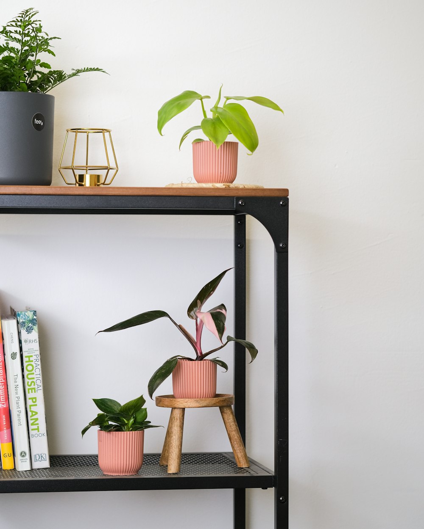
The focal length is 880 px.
| more remote of pixel (362,103) and the pink ribbed plant pot at (120,452) | pixel (362,103) |
| the philodendron plant at (195,342) z-depth (feet) | 4.6 |
| the philodendron plant at (195,342) to the wooden stool at (178,427) straight line (feet) | 0.4 |
| camera-to-book at (34,388) distance (feet) | 4.5 |
